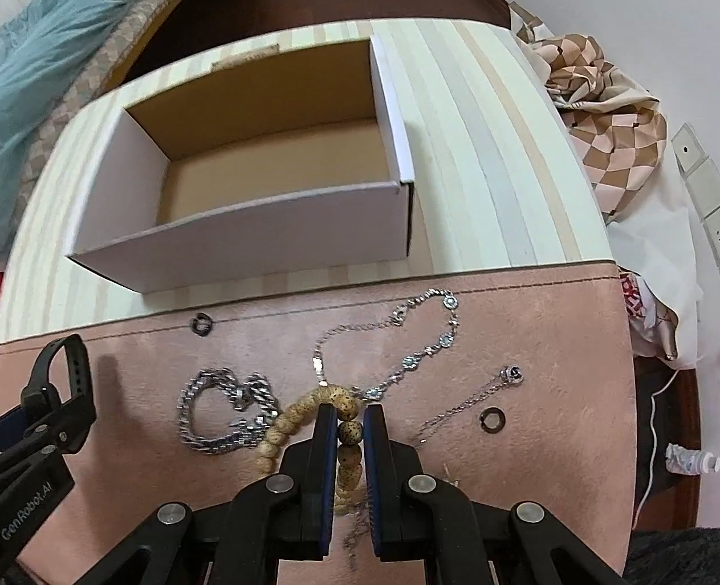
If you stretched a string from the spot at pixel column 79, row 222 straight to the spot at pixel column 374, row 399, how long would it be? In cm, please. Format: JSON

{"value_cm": 19.2}

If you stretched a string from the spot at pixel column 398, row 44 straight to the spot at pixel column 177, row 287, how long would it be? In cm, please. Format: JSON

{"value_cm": 28.4}

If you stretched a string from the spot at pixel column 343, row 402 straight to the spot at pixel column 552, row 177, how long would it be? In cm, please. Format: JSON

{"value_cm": 20.1}

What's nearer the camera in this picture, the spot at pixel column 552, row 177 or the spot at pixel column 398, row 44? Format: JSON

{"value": "spot at pixel column 552, row 177"}

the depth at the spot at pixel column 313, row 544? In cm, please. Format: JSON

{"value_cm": 5.7}

